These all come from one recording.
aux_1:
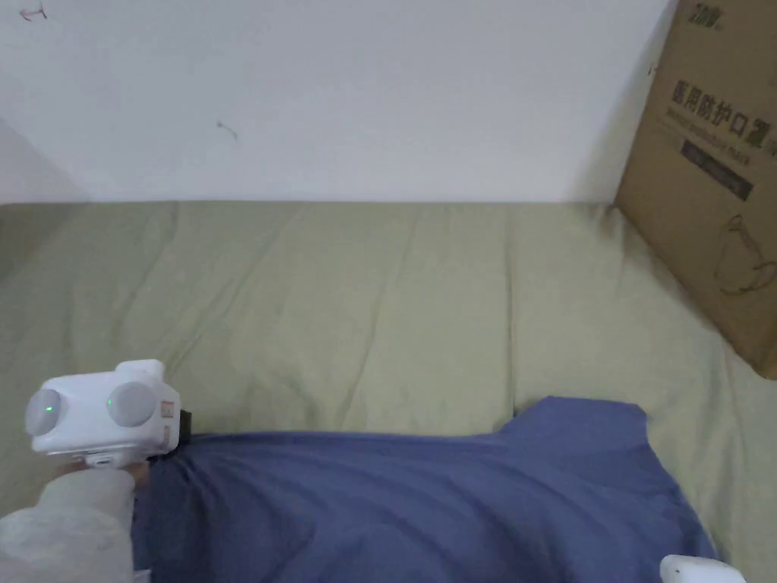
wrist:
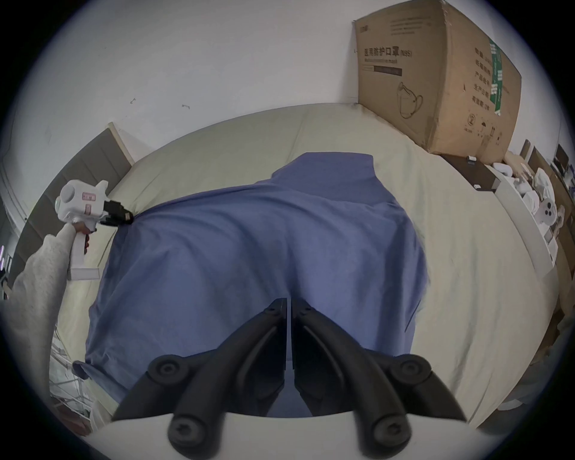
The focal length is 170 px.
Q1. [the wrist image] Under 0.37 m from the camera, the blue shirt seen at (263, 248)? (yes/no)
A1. Yes

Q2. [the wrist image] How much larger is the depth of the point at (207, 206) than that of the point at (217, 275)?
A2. By about 0.075 m.

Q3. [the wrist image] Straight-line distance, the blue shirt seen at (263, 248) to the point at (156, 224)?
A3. About 0.241 m.

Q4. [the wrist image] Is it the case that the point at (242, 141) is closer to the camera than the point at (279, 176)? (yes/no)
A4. No

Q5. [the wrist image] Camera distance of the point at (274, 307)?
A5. 0.096 m.

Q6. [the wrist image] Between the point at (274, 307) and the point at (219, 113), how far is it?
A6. 0.991 m

